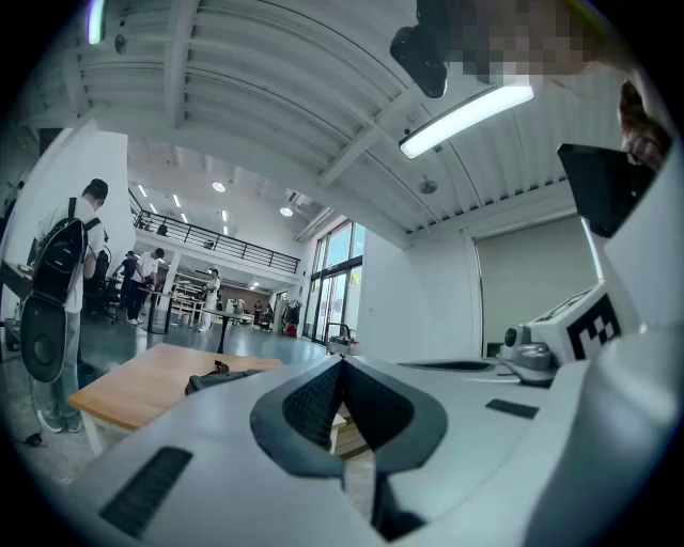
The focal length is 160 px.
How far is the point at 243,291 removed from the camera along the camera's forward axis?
7.693m

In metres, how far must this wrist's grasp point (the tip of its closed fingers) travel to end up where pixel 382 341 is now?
3.183

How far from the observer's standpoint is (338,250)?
568.5 centimetres

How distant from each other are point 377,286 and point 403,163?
2.395m

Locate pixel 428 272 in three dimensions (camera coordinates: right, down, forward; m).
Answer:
(1.495, -0.061, 2.556)

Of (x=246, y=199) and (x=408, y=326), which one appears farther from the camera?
(x=246, y=199)

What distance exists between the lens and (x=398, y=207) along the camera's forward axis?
7.631 ft

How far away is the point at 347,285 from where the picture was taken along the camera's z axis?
4731 millimetres

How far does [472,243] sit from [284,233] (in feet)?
24.072

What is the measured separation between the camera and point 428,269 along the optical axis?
101.12 inches

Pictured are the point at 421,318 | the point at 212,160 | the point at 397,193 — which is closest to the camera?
the point at 397,193

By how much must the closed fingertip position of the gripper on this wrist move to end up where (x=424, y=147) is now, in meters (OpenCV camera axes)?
(0.719, -1.165, 0.967)

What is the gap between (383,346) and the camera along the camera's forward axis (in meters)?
2.890

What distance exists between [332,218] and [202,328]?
5.436 m

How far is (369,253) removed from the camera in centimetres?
388.7

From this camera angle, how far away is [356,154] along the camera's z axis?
4.654 ft

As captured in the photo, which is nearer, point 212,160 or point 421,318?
point 421,318

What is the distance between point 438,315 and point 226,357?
2.726 m

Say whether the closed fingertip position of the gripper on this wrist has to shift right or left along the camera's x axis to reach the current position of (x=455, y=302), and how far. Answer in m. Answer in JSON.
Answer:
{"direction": "right", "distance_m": 1.691}

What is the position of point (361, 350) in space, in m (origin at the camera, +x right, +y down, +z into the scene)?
(0.458, 1.607, 3.275)

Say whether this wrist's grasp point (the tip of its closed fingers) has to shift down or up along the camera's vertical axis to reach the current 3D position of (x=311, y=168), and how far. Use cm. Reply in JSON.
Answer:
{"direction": "up", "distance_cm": 143.0}

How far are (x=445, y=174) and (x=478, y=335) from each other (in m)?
2.122

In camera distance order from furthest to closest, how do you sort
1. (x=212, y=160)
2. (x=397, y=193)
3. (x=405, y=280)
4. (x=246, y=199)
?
1. (x=246, y=199)
2. (x=212, y=160)
3. (x=405, y=280)
4. (x=397, y=193)

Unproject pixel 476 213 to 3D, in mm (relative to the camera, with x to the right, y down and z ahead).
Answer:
(2074, -973, 1944)

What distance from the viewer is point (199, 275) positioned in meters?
5.854

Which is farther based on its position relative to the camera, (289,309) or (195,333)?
(289,309)

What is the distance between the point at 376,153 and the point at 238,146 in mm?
1559
